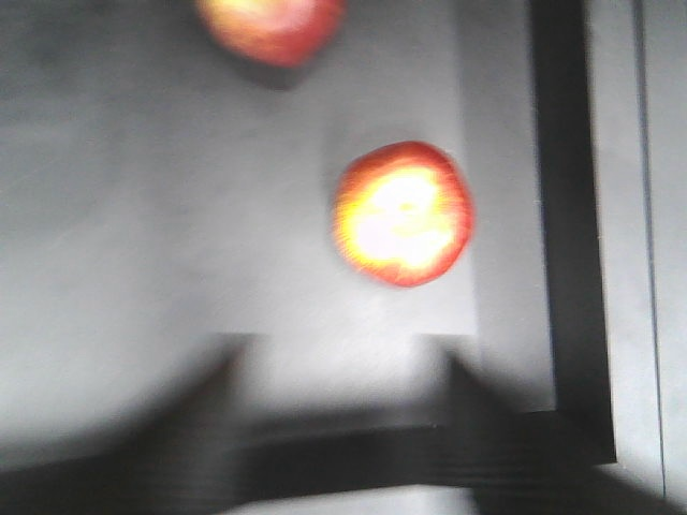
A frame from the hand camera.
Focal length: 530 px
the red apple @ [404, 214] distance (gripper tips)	15.0 cm
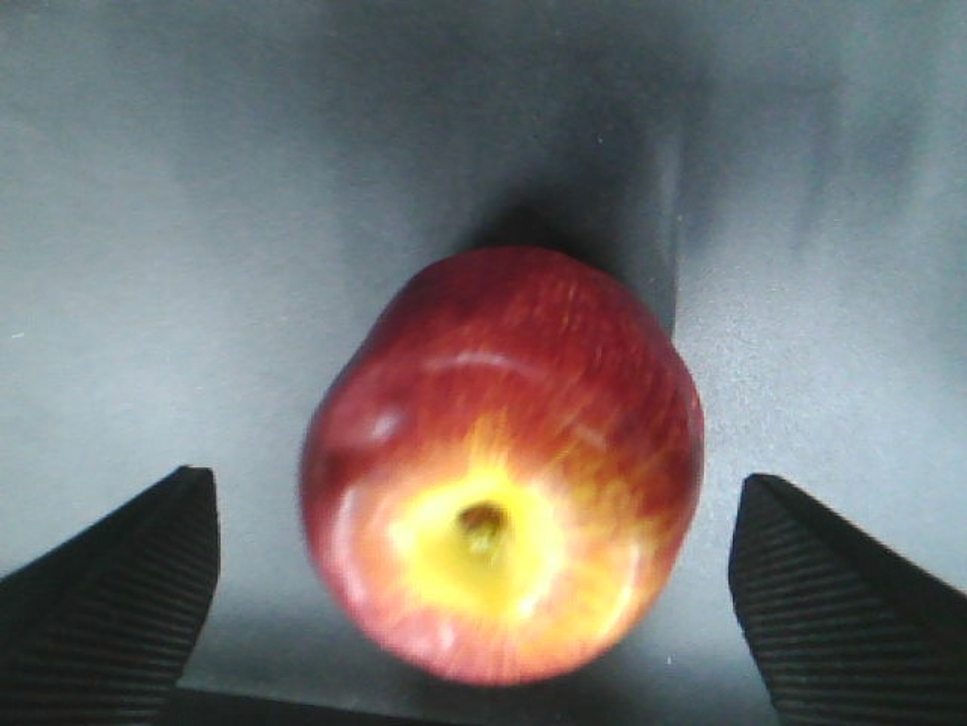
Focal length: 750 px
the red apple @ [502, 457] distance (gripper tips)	1.4 cm
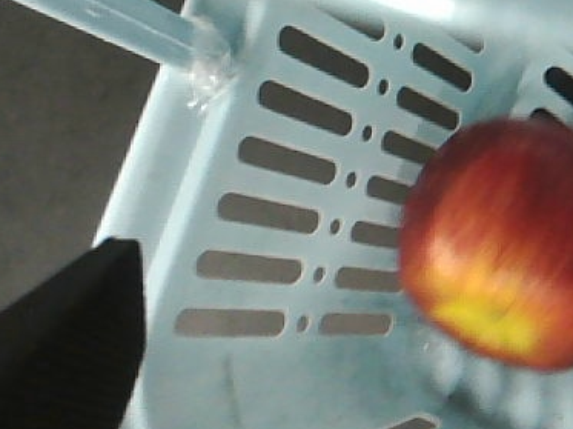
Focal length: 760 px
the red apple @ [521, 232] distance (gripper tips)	10.9 cm
